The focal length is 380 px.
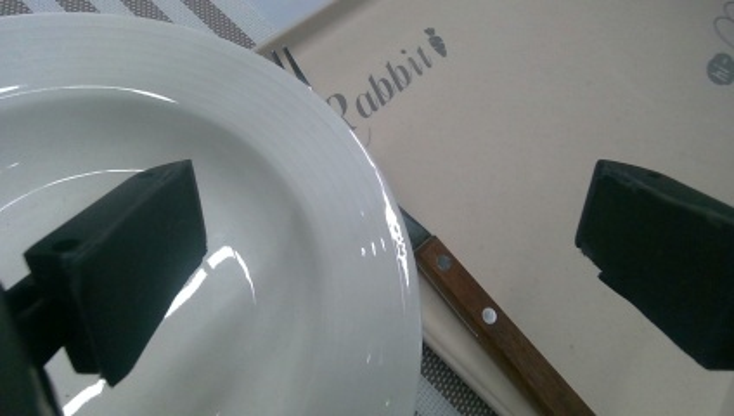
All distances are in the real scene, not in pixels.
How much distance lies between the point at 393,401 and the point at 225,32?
184 millimetres

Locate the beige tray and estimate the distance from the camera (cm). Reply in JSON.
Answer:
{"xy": [528, 111], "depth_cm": 20.1}

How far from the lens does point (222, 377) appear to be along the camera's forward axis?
13.2cm

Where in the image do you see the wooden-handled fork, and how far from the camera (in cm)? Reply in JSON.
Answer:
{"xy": [497, 333], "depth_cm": 14.6}

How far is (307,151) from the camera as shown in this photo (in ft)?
0.460

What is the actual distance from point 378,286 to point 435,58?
0.138 metres

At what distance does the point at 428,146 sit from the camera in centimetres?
18.4

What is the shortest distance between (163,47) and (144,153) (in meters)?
0.042

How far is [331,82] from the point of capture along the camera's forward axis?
188 mm

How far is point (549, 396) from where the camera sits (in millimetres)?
142

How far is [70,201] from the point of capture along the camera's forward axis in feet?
0.467

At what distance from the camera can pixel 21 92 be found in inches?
5.19

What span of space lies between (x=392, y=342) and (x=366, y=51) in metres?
0.149

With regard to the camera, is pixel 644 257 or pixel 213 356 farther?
pixel 213 356

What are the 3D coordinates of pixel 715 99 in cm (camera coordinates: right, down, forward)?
(21.7, -6.8, 23.2)

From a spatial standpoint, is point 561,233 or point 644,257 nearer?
point 644,257

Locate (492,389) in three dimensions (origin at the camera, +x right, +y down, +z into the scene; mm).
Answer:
(49, 70, 145)

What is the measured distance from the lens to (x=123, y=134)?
0.479 ft
